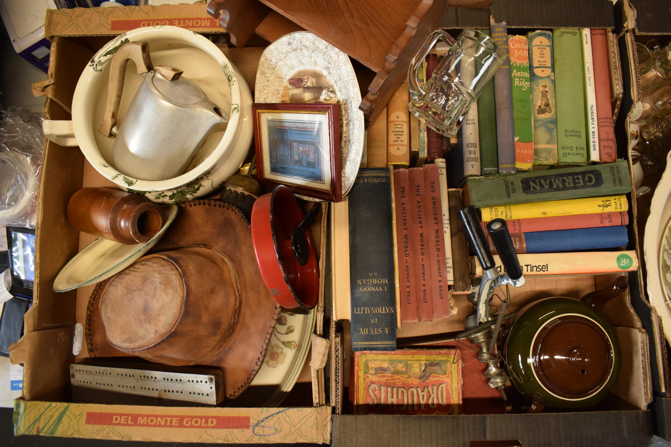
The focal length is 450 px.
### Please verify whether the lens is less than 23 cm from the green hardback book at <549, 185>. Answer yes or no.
No.

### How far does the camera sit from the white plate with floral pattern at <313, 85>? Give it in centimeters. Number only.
53.6

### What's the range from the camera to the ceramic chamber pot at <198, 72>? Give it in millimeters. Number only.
572

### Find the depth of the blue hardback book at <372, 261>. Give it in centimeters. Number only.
53.2

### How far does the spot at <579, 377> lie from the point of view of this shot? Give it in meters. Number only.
0.517

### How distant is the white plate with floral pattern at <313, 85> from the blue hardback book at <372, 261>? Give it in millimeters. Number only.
222

